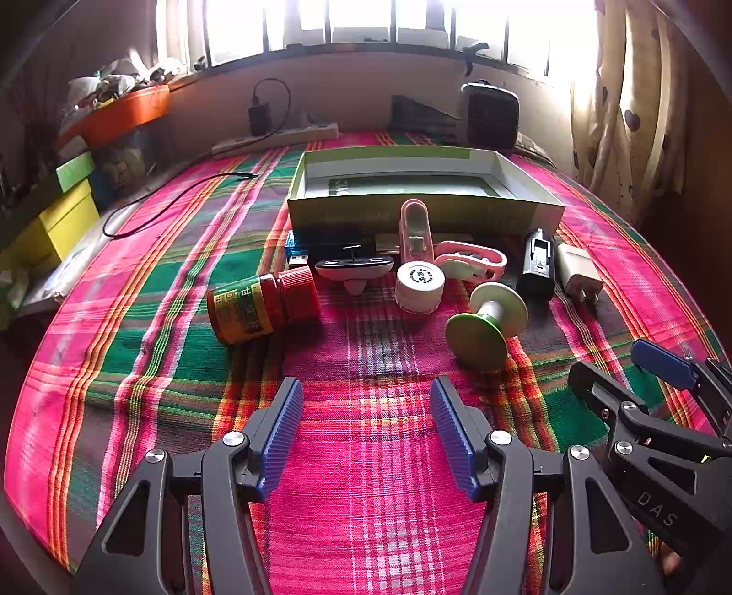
The point at column 426, row 272 vs the point at column 413, row 117: is the first one nearer the camera?
Yes.

how much behind the point at column 443, row 370 is the point at column 293, row 218
Give it in millimetres. Use a full sentence.
The point at column 293, row 218 is farther from the camera than the point at column 443, row 370 by 60 millimetres.

Could you check if the point at column 465, row 344 is closer to the camera than 220 millimetres?
Yes.

What's the z-distance of the point at column 288, row 396 from the camera? Give it in millimetres. Use a full sentence.
The distance from the camera to the point at column 288, row 396 is 101 millimetres.

Checking: how far is the point at column 487, row 375 from the point at column 465, row 344? Give it in millimetres. Use a full sentence.
distance from the point at column 487, row 375 to the point at column 465, row 344 is roughly 21 millimetres

Estimate the distance between the camera and the point at column 487, row 375. Give it in millimetres. Use a full sentence.
The range from the camera to the point at column 487, row 375 is 129 millimetres.

